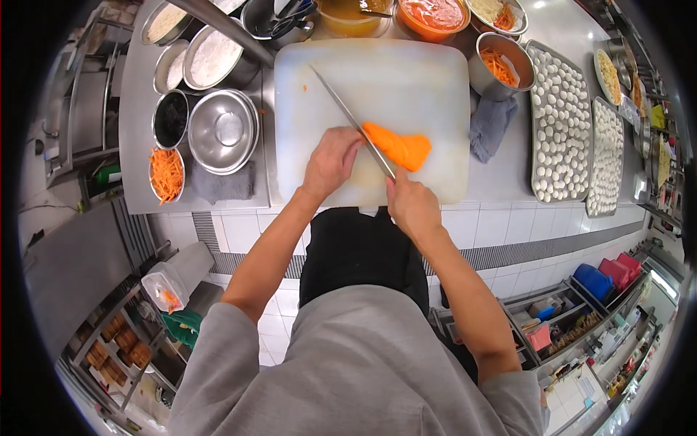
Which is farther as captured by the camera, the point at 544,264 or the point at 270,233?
the point at 544,264

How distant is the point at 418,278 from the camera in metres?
0.561

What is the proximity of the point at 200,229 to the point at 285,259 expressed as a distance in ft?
4.691

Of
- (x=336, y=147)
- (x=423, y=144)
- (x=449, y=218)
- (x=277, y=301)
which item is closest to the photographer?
(x=336, y=147)

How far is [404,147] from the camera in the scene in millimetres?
386

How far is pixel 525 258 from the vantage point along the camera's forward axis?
151.6cm

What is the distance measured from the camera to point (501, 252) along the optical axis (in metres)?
1.576

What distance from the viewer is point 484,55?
1.119ft

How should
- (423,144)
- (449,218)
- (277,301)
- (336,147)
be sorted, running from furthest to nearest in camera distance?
(277,301) > (449,218) > (423,144) > (336,147)

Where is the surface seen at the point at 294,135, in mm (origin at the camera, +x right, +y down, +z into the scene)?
(-124, -150, 398)

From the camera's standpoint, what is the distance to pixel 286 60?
1.124 feet

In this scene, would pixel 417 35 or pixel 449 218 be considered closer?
pixel 417 35

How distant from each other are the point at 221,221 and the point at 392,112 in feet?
4.632

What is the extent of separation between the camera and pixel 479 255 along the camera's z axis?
1.581 meters

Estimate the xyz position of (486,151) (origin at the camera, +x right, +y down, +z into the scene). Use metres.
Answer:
(0.279, -0.137, 0.421)

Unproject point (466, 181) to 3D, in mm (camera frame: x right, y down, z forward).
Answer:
(228, -69, 434)

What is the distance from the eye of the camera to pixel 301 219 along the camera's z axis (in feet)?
1.224

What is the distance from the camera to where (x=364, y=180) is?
0.430 metres

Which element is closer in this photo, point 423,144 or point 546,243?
point 423,144

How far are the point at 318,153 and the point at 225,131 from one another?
0.746 feet

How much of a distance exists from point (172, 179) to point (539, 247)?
2.359 metres

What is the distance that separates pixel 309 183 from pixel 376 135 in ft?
0.487

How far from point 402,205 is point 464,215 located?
117.7 centimetres
